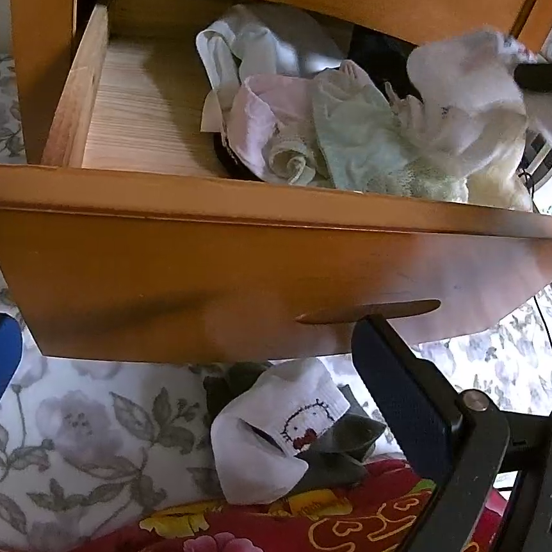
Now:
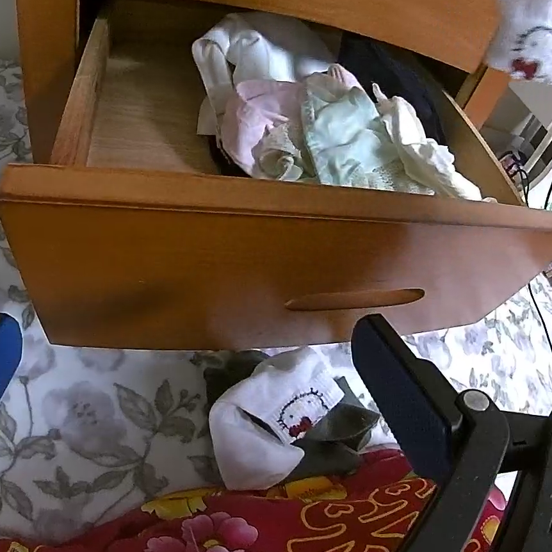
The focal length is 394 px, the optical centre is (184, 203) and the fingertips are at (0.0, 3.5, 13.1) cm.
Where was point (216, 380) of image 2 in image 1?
[217, 390]
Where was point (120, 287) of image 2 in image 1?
[119, 298]
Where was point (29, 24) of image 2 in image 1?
[24, 12]
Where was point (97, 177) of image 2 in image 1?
[89, 180]
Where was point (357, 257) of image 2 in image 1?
[368, 267]
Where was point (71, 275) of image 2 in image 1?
[65, 285]
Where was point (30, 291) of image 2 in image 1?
[17, 301]
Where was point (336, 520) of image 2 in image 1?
[345, 539]
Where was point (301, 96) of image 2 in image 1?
[313, 93]
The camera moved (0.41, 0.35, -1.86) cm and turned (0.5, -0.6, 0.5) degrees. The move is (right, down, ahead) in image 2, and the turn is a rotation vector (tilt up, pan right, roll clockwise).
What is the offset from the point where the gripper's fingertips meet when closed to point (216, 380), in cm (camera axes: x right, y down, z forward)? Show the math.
Match in image 1: (217, 390)
Lens distortion: too large to triangulate
Depth by eye ≈ 34.7 cm
Right of the camera ≈ 3.1 cm
Down from the camera ≈ 16.8 cm
From the fingertips = (right, down, depth) - fingertips = (3.1, 16.8, 34.7) - (0.0, 3.5, 13.1) = (3.1, 13.3, 21.6) cm
Is that point where the fingertips would close? no
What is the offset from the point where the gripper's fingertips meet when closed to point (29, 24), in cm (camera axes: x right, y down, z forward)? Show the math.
Match in image 1: (24, 12)
Lens distortion: too large to triangulate
Depth by eye ≈ 25.9 cm
Right of the camera ≈ -11.7 cm
Down from the camera ≈ -13.6 cm
From the fingertips = (right, down, depth) - fingertips = (-11.7, -13.6, 25.9) - (0.0, 3.5, 13.1) = (-11.7, -17.1, 12.8) cm
Is that point where the fingertips would close? no
